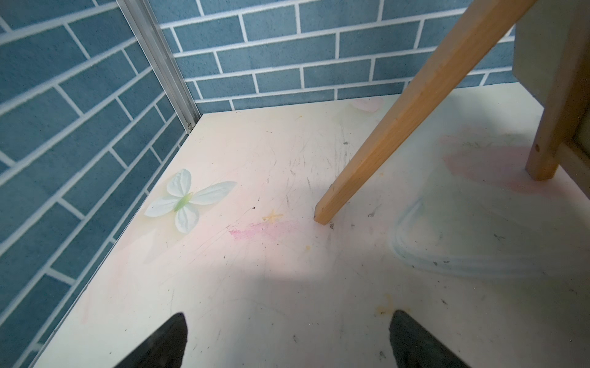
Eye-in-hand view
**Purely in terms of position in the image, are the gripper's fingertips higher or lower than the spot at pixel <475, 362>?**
Higher

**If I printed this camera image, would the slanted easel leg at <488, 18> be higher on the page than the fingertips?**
Yes

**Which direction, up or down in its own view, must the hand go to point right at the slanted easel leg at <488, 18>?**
Up

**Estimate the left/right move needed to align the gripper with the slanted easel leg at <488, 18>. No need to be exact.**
0.08 meters to the right

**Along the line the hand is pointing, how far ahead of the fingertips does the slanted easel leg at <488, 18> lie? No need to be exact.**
0.04 meters

